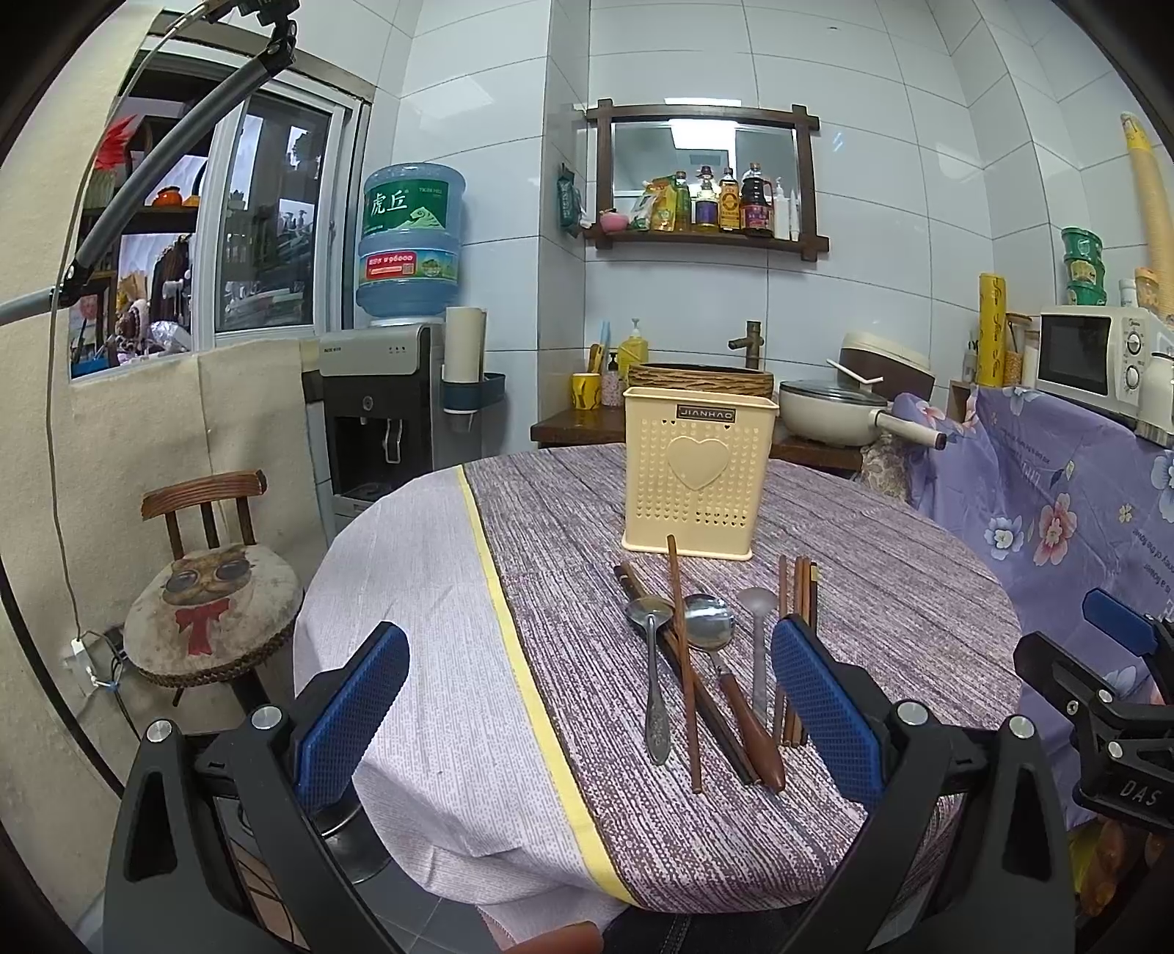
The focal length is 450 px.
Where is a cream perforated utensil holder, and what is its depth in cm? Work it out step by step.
Location: (698, 474)
Edges: (626, 467), (763, 480)
Size in pixels = sqrt((763 - 626)^2 + (480 - 467)^2) = 138 px
Physical size: about 12.8 cm
Depth = focal length * physical size / size in pixels = 450 * 12.8 / 138 = 41.7 cm
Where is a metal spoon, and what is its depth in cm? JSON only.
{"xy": [654, 664], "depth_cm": 26.8}
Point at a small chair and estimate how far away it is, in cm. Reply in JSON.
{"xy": [210, 594], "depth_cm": 45.8}
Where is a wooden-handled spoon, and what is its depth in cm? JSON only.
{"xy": [723, 671], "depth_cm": 26.9}
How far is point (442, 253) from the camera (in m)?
0.889
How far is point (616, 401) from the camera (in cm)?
130.8
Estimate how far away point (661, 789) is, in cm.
18.4
